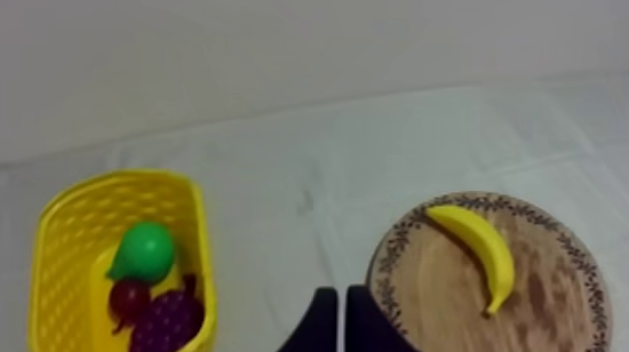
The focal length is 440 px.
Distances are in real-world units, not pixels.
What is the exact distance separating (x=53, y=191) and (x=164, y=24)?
11.73 inches

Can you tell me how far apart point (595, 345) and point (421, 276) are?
23.1 centimetres

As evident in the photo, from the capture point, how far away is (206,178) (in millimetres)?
604

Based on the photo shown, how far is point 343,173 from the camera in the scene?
610 mm

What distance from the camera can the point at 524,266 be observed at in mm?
488

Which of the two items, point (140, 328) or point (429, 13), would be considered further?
point (429, 13)

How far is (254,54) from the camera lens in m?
0.581

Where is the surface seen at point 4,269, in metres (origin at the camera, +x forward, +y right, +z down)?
(0.488, -0.429, 0.123)

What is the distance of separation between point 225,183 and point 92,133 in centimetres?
22.3

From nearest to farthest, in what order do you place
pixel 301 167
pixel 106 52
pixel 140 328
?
pixel 140 328 → pixel 106 52 → pixel 301 167

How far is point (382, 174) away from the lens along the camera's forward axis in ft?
1.991

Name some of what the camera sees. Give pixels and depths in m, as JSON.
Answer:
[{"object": "green pear", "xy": [144, 250], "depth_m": 0.446}, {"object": "small red fruit", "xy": [128, 298], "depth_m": 0.430}]

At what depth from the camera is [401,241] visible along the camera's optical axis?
519 mm

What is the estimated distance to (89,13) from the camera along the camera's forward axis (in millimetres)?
483

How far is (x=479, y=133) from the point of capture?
662mm

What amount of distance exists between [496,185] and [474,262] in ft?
0.470

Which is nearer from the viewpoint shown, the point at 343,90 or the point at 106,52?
the point at 106,52

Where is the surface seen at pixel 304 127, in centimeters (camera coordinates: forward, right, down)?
(67.1, -1.5, -7.4)
